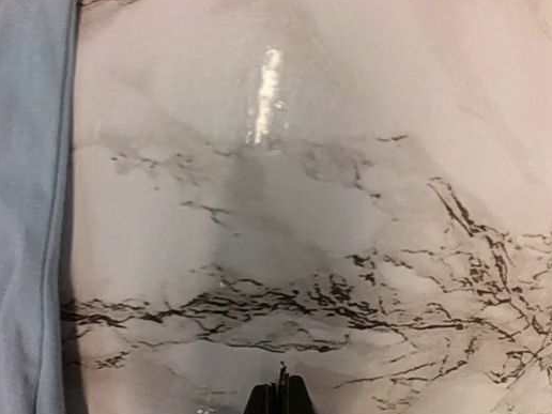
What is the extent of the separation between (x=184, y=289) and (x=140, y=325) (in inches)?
0.70

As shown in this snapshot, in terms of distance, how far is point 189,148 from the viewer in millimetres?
92

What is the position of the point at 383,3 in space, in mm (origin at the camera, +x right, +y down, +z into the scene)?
(30, -56, 89)

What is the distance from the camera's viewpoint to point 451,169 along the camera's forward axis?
3.66 inches

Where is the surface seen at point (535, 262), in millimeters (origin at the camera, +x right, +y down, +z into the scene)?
(82, 17, 95)

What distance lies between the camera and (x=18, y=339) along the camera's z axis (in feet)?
0.289

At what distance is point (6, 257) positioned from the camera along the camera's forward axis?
8.6 cm

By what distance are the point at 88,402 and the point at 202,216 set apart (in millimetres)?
74

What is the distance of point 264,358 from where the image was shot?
0.315ft

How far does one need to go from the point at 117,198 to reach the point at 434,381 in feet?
0.352

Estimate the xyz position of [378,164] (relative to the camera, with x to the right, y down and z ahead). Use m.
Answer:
(0.026, -0.011, 0.093)

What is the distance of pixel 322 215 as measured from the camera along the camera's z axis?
0.093 m

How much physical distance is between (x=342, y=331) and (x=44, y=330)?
86mm

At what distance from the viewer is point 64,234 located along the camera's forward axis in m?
0.092

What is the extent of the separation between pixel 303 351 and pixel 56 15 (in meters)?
0.121

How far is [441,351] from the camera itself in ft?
0.318

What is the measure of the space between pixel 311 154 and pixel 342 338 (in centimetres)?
5.0

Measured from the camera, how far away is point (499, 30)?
0.294 ft
